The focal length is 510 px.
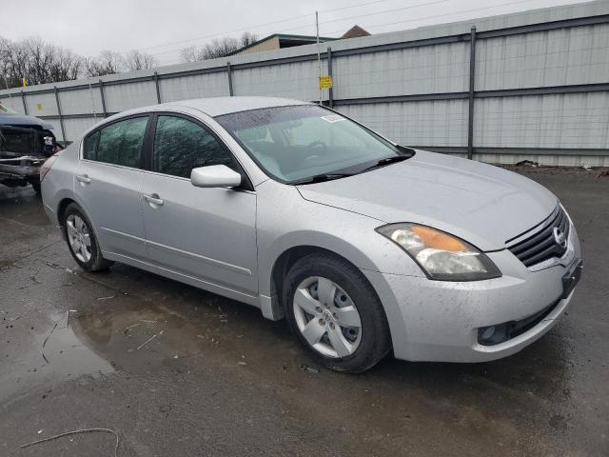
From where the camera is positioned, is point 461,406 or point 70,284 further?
point 70,284

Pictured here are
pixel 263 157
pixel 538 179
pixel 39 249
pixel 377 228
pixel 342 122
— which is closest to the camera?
pixel 377 228

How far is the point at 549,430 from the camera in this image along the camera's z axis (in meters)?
2.45

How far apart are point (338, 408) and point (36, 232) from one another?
5.76 m

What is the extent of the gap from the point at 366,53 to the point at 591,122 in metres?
4.42

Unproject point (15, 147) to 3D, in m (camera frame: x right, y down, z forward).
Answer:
(-5.13, -1.45, 9.02)

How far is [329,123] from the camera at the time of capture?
13.4ft

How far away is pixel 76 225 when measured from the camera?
4879 mm

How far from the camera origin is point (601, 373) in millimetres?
2857

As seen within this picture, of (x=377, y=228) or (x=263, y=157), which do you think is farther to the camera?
(x=263, y=157)

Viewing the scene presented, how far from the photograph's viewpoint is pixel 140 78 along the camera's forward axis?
15.1 meters

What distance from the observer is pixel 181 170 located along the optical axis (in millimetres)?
3730

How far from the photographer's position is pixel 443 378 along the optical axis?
2.93 m

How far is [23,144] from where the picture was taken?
9.16 metres

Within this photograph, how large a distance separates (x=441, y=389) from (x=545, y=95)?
7.64 metres

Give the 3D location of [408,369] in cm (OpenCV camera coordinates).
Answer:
(62, 84, 303)

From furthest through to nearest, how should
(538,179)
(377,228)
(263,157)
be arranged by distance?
(538,179) > (263,157) > (377,228)

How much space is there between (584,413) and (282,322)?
6.56ft

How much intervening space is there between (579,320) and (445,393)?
4.38ft

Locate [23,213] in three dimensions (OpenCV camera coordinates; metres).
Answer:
(-4.59, -0.24, 8.28)

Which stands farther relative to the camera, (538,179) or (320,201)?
(538,179)

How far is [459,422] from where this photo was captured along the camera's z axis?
8.37 ft

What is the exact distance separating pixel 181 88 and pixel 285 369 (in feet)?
40.6
